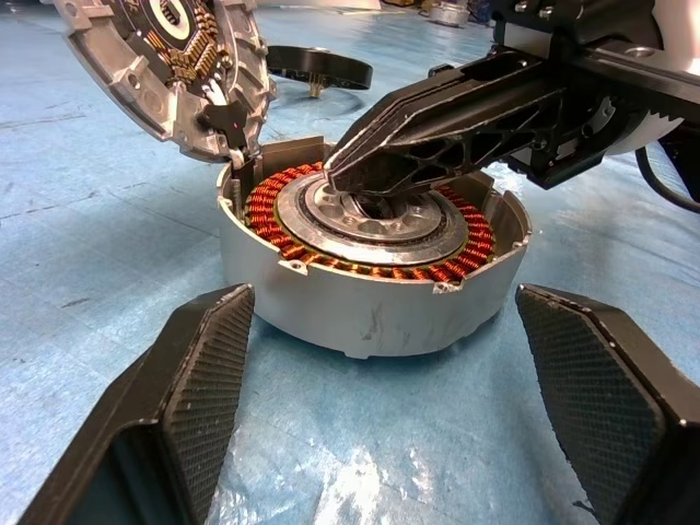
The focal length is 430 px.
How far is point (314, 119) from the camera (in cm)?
28.6
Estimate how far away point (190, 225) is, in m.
0.161
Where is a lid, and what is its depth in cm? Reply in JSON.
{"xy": [181, 65], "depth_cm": 12.8}
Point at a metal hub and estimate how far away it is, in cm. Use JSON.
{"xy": [421, 229], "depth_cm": 12.6}
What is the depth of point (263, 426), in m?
0.098
